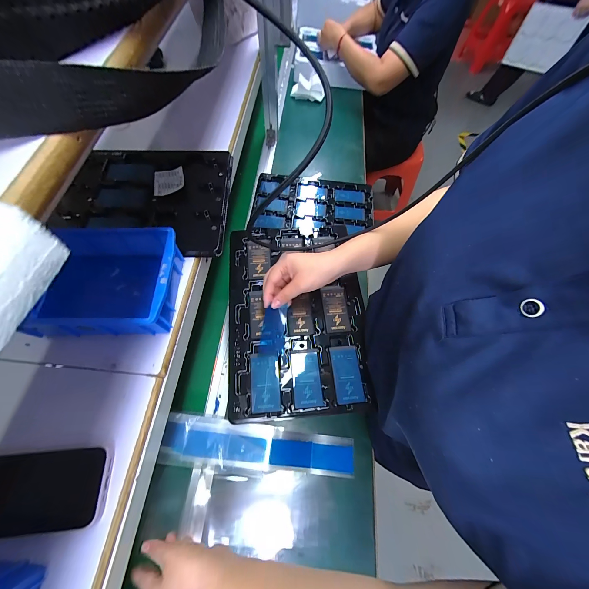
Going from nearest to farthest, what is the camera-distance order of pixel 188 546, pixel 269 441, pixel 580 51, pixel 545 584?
pixel 545 584, pixel 580 51, pixel 188 546, pixel 269 441

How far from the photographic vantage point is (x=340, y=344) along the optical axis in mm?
413

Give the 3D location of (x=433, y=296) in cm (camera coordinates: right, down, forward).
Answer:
(12.1, 0.1, 22.3)

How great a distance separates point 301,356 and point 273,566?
239mm

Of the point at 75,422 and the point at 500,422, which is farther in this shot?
the point at 75,422

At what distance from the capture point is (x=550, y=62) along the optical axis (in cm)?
146.6

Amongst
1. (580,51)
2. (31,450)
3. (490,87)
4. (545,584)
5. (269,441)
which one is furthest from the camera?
(490,87)

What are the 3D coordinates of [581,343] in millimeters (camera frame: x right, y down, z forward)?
(156, 27, 139)

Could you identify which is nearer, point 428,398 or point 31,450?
point 428,398

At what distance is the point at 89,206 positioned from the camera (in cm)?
41.5

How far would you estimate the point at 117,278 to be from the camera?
1.192 ft

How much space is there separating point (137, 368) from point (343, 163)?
0.973m

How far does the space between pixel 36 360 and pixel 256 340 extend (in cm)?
27.3

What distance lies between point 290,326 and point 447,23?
3.401 ft

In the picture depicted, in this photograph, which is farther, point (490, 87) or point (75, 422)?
point (490, 87)

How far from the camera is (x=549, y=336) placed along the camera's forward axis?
152 mm

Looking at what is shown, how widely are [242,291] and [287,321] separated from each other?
3.62 inches

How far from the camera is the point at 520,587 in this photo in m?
0.155

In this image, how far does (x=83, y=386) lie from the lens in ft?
0.999

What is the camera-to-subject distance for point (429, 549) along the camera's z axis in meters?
0.971

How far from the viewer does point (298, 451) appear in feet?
1.561

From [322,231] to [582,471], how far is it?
434mm

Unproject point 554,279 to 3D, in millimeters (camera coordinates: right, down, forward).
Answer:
(159, -9, 157)
